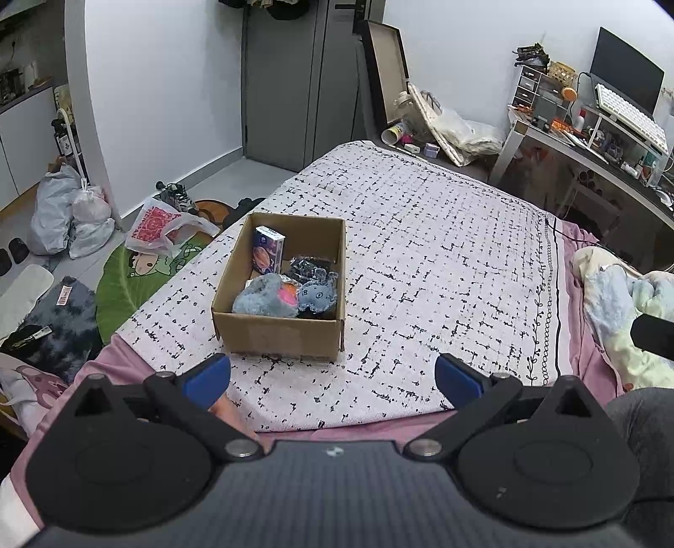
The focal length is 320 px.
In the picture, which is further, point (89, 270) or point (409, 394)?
point (89, 270)

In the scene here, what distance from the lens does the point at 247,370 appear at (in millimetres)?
380

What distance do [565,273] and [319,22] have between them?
1.41 meters

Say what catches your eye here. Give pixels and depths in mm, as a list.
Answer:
- cardboard box [279, 337]: 361 mm
- small carton [268, 250]: 464 mm
- bed [442, 261]: 553 mm
- blue plush [263, 298]: 355 mm

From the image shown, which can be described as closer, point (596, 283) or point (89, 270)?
point (596, 283)

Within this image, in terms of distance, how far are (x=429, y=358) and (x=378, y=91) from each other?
904mm

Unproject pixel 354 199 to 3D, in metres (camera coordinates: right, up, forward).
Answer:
(0.046, 0.180, 0.673)

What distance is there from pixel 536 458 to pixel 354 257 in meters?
0.51

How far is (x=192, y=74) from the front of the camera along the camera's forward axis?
1.14m

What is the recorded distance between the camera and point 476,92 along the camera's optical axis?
100.7 cm

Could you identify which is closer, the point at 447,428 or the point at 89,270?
the point at 447,428

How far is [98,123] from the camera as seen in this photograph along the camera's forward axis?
851 millimetres

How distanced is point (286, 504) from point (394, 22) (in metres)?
1.48

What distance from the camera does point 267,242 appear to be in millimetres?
459

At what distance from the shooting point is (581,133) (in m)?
0.79

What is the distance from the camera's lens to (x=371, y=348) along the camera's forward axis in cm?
42.0

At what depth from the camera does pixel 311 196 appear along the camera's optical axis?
67.0 centimetres

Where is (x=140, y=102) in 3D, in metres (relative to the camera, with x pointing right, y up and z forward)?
(-0.823, 0.760, 0.982)
